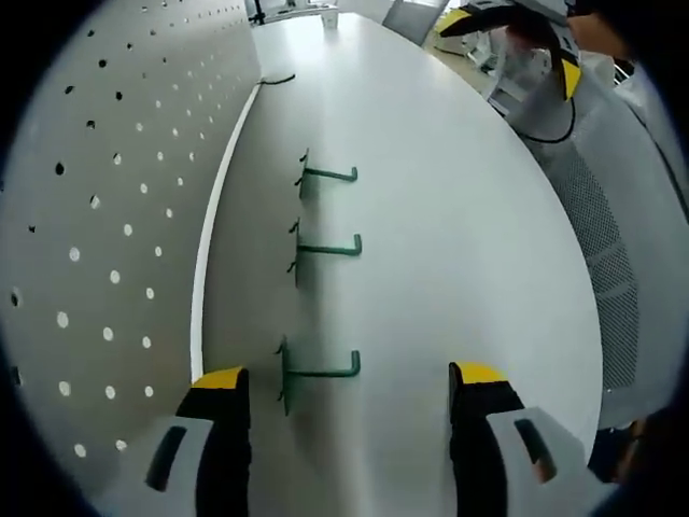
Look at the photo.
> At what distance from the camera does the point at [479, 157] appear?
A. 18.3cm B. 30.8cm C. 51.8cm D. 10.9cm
A
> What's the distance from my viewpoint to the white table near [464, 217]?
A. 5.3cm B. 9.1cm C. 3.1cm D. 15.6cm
D
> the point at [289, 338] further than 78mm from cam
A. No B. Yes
B
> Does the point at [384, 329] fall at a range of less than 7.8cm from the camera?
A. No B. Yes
A
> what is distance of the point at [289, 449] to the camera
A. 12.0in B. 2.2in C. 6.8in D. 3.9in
D
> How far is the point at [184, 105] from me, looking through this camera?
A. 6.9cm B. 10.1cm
B
